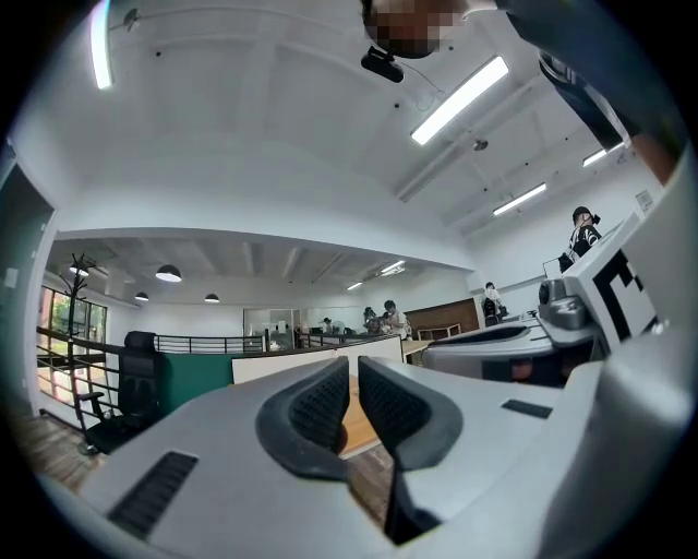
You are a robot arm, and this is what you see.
Between point (206, 364) and point (201, 318), the one lying at greater depth is point (201, 318).
Point (405, 140) has a depth from the camera of 1.93 metres.
Of point (453, 152) and point (413, 273), the shallower in depth is point (453, 152).
The distance of point (201, 318) from point (350, 217) is about 6.05 metres.
From the lens, point (350, 217) is about 2.17 metres away.
From the look of it, point (354, 144) is 2.02 metres from the camera.
